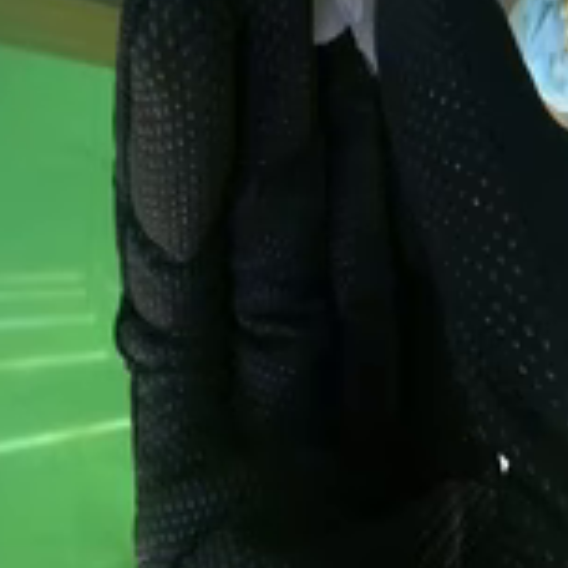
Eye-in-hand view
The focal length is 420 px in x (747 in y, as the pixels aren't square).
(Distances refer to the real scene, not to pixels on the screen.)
Estimate the distance that separates the spot at column 20, row 267 and the spot at column 65, row 102.
Answer:
25.6 centimeters
Is the spot at column 35, row 338 more distant from the camera than 60 centimeters? Return a boolean.
Answer:
true
What's the depth to the spot at column 80, row 543?
Answer:
125.0 centimeters
What's the depth to the spot at column 54, row 543?
Answer:
121.4 centimeters
Are the camera and the spot at column 65, row 102 less than 90 centimeters apart? Return a boolean.
Answer:
false
What is the depth value of the spot at column 95, row 136?
Answer:
117.0 centimeters
The spot at column 24, row 454 is how far from the camera?
Answer:
116.0 centimeters
